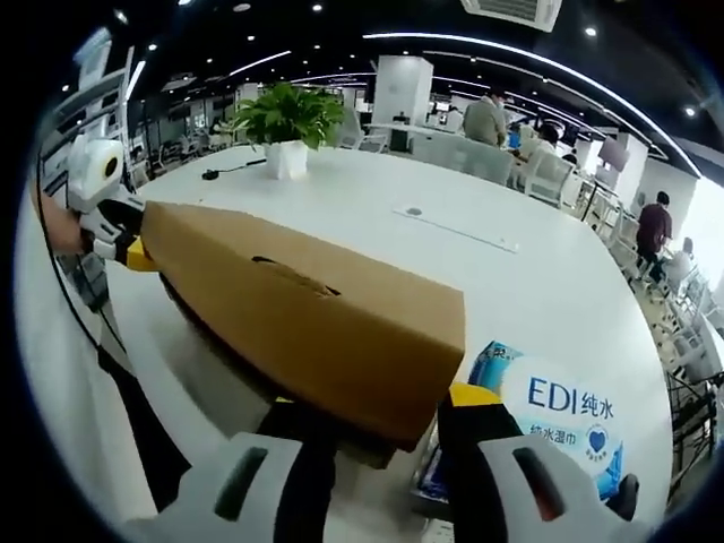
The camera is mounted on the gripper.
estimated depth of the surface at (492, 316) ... 31.0cm
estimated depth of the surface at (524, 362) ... 11.8cm
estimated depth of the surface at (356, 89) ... 453.6cm
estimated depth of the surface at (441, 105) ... 456.5cm
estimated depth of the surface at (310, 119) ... 56.7cm
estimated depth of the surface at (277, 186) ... 63.1cm
